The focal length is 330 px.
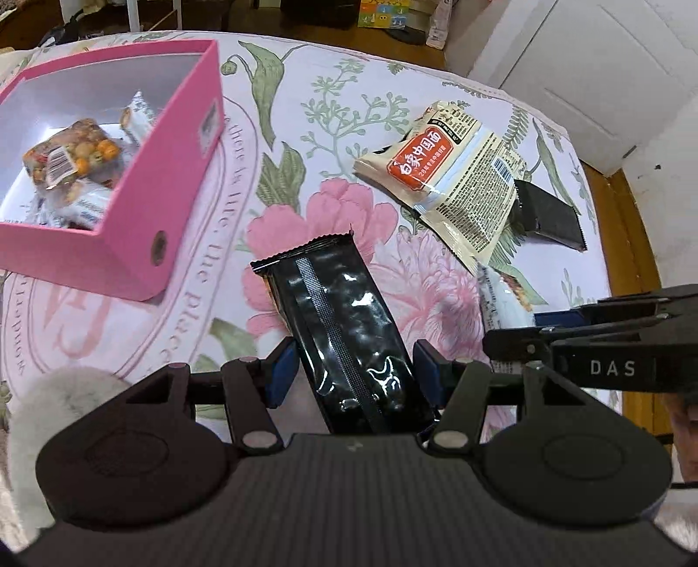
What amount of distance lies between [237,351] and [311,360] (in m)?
0.10

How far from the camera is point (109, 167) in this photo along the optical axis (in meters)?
0.21

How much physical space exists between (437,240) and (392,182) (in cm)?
6.7

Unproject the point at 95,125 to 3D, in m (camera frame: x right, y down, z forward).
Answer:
(-0.253, -0.141, 0.221)

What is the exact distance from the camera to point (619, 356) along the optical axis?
8.6 centimetres

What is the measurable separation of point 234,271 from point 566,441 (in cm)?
23.9

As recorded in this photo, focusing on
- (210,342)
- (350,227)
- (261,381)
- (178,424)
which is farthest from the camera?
(350,227)

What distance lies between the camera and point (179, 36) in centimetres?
38.1

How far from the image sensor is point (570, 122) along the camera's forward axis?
1122 millimetres

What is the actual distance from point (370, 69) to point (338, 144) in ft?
0.60

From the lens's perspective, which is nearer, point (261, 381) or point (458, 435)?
point (458, 435)

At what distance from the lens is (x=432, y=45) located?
1377 millimetres

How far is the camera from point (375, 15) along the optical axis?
1.27 m

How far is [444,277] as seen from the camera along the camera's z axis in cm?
28.3

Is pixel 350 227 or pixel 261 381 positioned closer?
pixel 261 381

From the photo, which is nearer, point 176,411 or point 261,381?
point 176,411

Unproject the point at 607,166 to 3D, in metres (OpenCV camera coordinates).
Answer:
(1.339, -0.542, 1.257)

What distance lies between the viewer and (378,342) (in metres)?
0.15

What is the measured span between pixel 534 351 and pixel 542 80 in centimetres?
136.5

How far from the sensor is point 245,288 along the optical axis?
9.41 inches

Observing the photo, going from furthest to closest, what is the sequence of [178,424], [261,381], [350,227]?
[350,227] → [261,381] → [178,424]

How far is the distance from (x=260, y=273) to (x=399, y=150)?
18.8 cm

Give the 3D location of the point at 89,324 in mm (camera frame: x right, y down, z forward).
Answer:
(-213, 44, 197)
